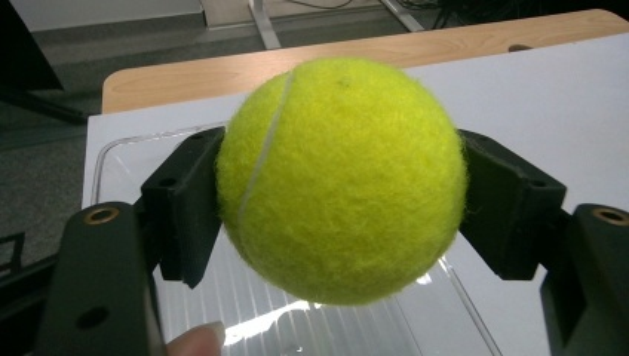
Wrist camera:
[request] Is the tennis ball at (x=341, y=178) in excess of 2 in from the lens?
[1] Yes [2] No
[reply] 1
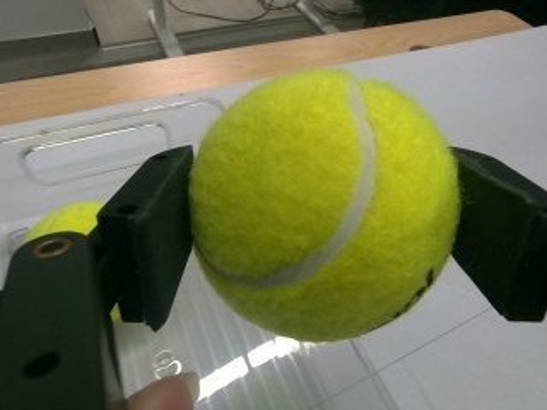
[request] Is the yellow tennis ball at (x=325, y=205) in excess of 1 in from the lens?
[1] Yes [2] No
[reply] 1
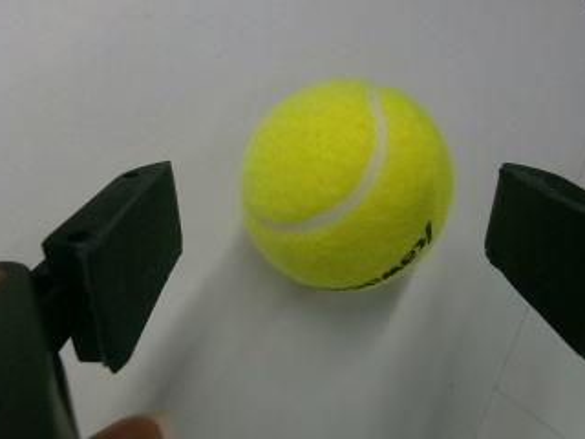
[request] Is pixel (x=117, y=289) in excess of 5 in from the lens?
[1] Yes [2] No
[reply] 2
